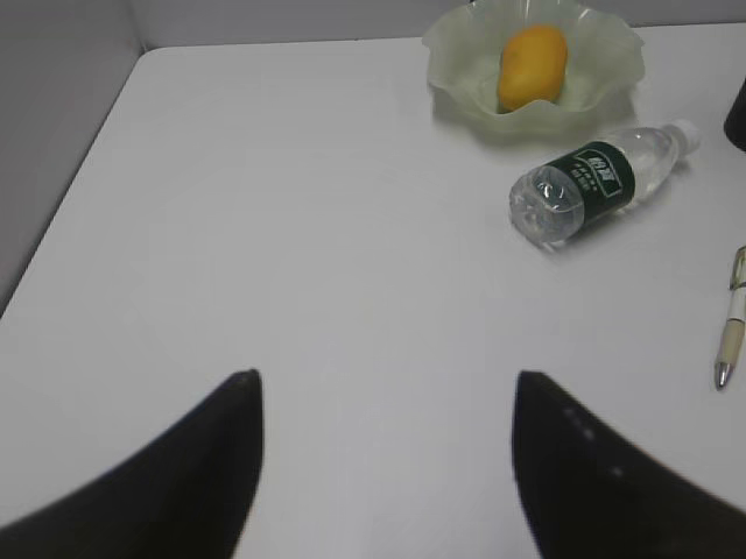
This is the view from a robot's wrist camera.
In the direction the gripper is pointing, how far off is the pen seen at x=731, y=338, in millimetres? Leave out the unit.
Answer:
236
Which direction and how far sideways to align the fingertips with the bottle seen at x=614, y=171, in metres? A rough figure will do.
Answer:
right 0.17
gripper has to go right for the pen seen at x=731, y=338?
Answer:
yes
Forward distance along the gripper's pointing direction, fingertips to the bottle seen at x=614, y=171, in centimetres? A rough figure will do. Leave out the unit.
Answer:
32
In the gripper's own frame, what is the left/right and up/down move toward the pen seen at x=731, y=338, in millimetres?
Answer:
right 229, then down 108
